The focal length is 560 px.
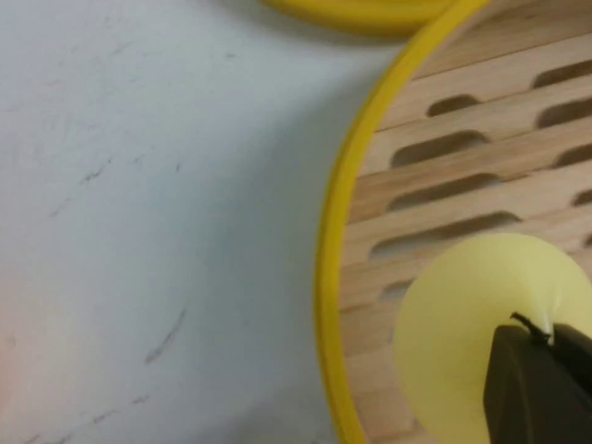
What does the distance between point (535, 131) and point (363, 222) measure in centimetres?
7.5

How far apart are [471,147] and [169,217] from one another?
0.416 feet

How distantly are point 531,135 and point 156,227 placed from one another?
0.155 metres

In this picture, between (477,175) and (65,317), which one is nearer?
(477,175)

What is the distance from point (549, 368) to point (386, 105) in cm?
10.5

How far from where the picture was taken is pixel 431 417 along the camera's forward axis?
12.0 centimetres

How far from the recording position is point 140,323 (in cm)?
23.5

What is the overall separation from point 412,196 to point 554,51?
79 millimetres

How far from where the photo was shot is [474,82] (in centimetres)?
21.1

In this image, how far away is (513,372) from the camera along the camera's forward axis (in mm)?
98

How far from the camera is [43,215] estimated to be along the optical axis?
0.793 ft

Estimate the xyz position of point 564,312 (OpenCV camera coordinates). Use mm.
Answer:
(55, 19, 112)

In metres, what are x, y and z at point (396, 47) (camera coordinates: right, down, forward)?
(0.043, -0.075, 0.240)

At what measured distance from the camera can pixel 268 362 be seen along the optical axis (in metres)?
0.231

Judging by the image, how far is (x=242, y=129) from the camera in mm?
243

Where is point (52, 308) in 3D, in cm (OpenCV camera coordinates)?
(-10.2, 3.6, 23.7)

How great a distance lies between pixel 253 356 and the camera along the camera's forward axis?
232mm

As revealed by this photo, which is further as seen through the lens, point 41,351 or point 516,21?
point 41,351

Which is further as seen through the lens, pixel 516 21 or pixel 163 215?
pixel 163 215

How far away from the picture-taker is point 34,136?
246 mm

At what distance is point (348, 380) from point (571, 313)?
100 millimetres
